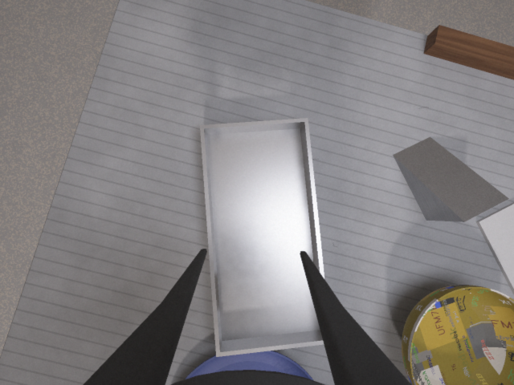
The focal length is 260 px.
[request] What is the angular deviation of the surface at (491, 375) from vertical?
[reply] Approx. 44°
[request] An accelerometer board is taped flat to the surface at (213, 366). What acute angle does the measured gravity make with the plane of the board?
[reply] Approx. 72°
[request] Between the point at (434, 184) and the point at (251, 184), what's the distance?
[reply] Approx. 155 millimetres
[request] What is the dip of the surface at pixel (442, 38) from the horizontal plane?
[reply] Approx. 0°
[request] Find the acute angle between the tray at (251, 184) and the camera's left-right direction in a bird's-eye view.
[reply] Approx. 85°
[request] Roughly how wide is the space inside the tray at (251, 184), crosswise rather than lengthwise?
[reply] Approx. 85 millimetres
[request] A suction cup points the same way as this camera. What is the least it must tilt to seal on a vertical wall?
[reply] Approx. 85°
